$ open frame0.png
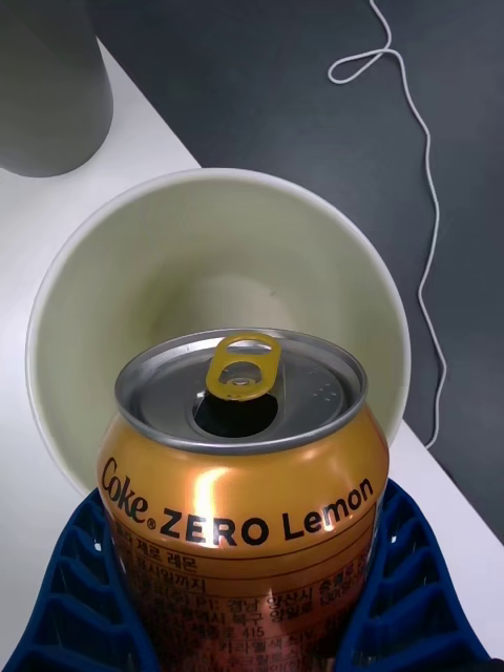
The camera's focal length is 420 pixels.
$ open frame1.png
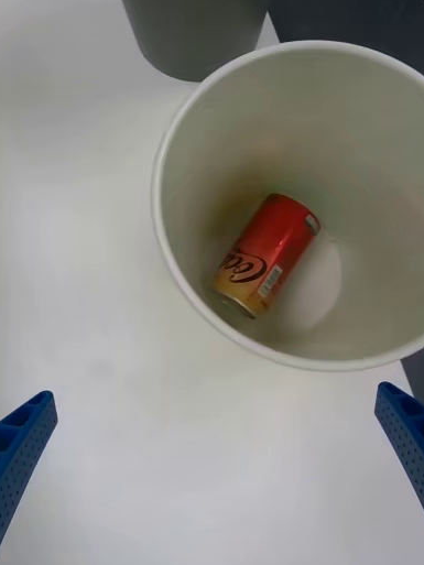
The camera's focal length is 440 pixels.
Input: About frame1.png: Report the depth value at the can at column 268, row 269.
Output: Its depth is about 0.42 m.
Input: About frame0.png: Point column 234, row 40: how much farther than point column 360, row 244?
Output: Looks like 1.10 m.
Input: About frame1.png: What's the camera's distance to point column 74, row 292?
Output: Point column 74, row 292 sits about 0.48 m away.
